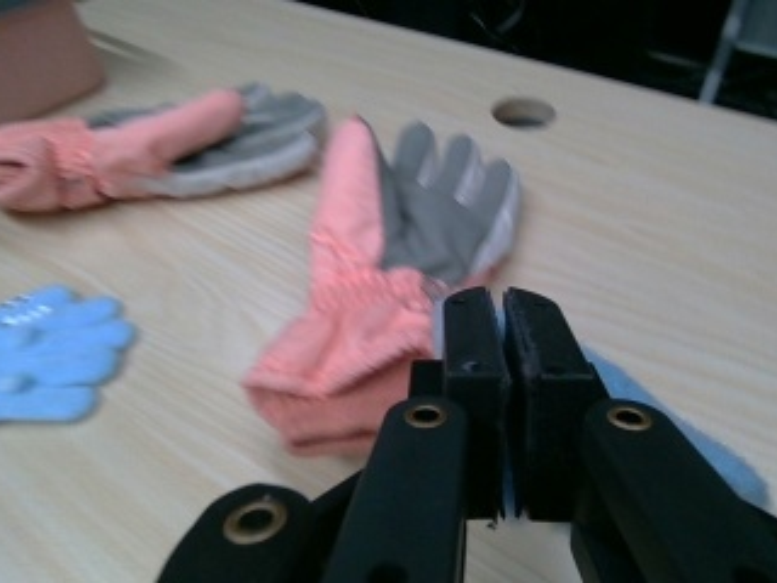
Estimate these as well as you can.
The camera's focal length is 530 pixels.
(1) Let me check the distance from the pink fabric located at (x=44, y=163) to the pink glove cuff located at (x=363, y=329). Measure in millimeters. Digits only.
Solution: 240
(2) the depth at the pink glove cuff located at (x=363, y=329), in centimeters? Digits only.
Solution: 21.4
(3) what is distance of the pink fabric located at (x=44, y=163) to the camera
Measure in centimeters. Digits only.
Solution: 30.8
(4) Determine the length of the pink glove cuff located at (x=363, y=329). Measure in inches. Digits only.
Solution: 3.1
